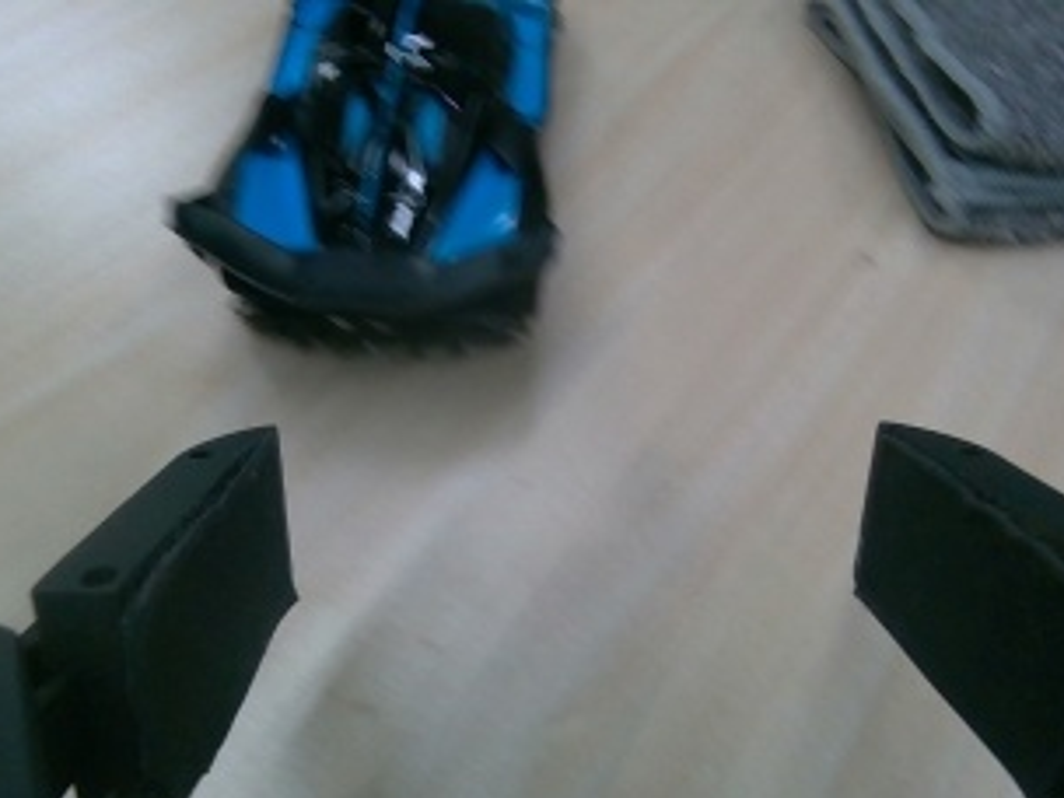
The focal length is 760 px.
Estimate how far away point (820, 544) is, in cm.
14.1
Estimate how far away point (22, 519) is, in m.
0.136
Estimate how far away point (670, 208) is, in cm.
18.5
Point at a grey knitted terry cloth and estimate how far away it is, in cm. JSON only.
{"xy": [1016, 176], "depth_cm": 19.1}
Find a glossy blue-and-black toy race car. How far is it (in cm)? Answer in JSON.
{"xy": [369, 225], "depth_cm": 14.9}
